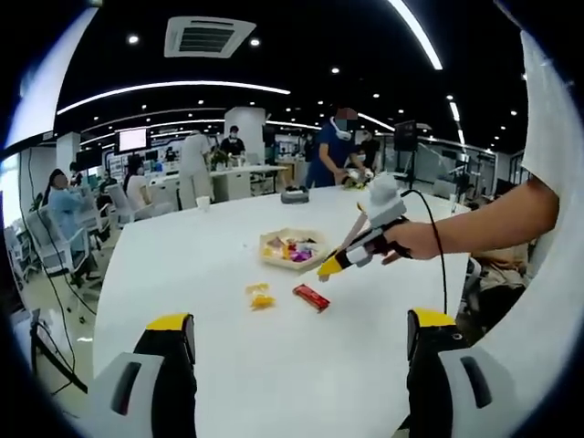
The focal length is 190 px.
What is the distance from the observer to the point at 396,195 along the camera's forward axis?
27.1 centimetres

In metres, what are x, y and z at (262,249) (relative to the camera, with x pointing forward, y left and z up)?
(0.543, 0.099, -0.073)

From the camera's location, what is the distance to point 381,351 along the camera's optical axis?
253 millimetres

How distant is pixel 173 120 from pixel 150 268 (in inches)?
264.82

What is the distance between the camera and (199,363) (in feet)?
0.721

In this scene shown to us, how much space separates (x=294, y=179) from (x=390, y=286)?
4.620 metres

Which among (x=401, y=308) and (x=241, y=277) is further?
(x=241, y=277)

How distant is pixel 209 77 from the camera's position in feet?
9.068

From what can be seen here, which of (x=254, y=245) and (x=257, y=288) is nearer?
(x=257, y=288)

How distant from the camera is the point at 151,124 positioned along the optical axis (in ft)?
14.363

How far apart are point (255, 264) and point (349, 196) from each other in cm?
97.6

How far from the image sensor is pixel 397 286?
41.8 cm

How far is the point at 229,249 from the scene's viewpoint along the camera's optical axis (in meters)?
0.580

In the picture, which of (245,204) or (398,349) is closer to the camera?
(398,349)

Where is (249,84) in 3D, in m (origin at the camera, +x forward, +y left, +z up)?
(3.319, 1.037, 3.039)

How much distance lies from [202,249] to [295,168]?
4.505m

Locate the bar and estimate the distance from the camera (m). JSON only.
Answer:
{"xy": [311, 297], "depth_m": 0.381}

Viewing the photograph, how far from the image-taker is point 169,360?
53 millimetres
